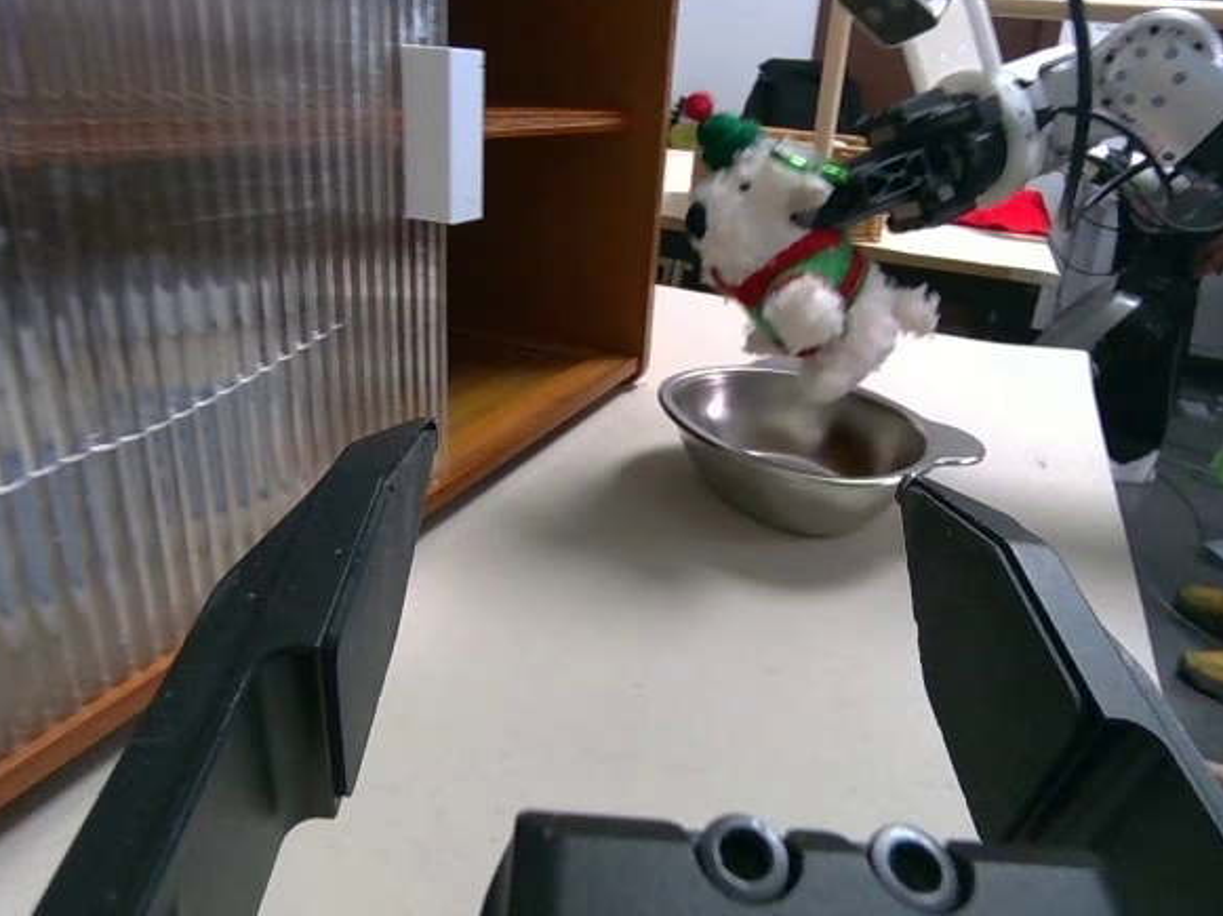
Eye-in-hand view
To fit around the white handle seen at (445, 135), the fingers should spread 2.7cm.
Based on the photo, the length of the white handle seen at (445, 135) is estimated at 5.6cm.
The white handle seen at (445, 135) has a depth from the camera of 27.1cm.
